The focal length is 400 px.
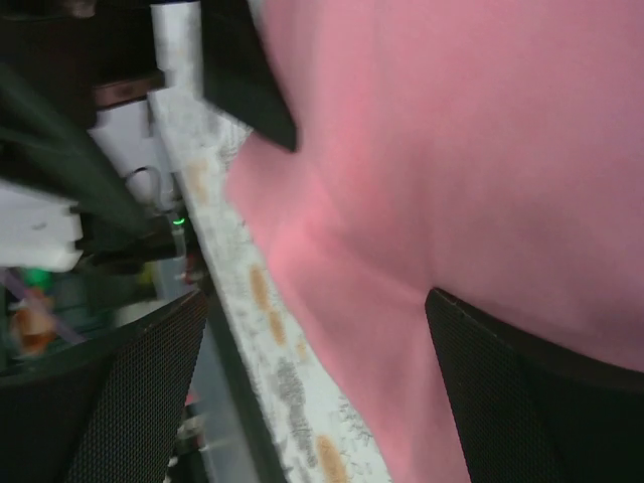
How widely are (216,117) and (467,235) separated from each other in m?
0.294

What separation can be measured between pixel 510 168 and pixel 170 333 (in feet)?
0.352

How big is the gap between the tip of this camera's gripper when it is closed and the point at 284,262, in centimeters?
6.4

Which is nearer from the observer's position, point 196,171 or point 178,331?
point 178,331

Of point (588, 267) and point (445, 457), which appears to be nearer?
point (588, 267)

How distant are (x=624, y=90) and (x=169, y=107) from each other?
53.9 centimetres

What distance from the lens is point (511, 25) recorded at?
102mm

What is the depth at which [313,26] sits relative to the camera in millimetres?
174

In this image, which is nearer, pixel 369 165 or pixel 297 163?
pixel 369 165

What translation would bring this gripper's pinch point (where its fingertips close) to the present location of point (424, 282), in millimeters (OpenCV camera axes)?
(40, -5, 2)

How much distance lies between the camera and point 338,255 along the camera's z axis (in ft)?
0.599

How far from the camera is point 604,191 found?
0.093 meters

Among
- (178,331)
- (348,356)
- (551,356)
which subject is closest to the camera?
(551,356)

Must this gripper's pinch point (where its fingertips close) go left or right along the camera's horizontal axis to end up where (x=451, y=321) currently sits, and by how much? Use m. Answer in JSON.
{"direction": "right", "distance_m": 0.043}

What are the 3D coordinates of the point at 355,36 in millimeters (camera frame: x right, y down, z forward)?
(13, -82, 154)

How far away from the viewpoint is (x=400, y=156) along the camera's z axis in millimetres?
148

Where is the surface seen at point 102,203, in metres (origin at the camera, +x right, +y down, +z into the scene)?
(-0.082, -0.016, 0.146)

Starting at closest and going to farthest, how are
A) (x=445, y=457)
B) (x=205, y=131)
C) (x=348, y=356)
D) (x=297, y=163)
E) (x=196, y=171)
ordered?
(x=445, y=457) → (x=348, y=356) → (x=297, y=163) → (x=205, y=131) → (x=196, y=171)

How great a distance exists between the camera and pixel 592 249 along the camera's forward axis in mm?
98

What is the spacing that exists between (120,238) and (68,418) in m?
0.457

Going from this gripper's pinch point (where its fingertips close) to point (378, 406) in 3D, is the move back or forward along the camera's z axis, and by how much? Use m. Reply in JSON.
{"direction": "forward", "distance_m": 0.020}

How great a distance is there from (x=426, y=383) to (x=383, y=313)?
0.032 meters

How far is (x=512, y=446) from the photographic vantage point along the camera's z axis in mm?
85

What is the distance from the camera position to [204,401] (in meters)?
0.640

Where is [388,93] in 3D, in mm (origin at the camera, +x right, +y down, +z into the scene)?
(25, -57, 147)

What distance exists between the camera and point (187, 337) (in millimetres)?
125

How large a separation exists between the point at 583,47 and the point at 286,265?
0.498 feet
